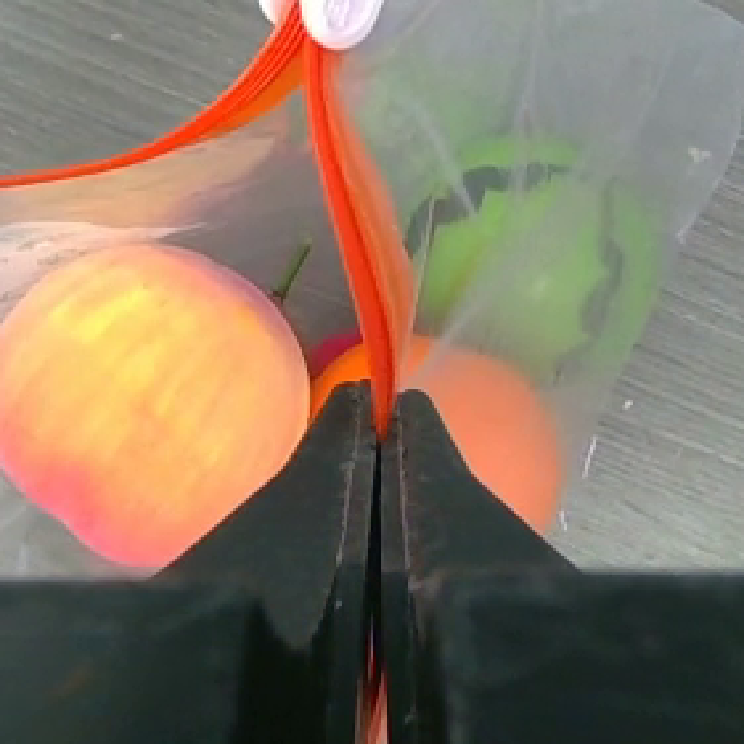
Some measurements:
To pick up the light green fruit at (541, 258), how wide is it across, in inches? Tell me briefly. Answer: The true width of the light green fruit at (541, 258) is 3.9 in.
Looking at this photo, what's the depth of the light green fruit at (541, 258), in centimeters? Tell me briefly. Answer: From the viewpoint of this photo, the light green fruit at (541, 258) is 40.4 cm away.
